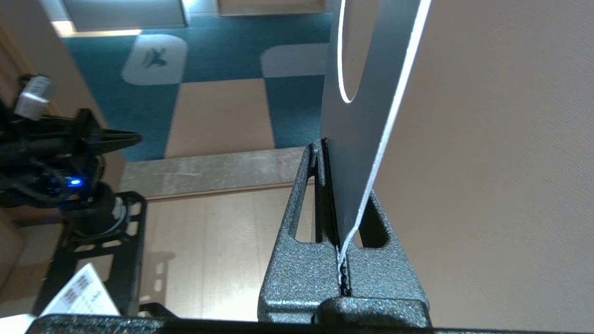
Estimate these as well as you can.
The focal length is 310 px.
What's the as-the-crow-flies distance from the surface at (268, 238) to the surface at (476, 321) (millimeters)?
926 mm
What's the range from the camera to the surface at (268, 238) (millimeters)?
1209 mm
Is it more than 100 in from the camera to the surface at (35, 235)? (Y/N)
N
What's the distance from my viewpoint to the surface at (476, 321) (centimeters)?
34.6 cm
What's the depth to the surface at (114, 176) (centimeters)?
133.5 cm
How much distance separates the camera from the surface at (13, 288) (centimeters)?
97.9 cm
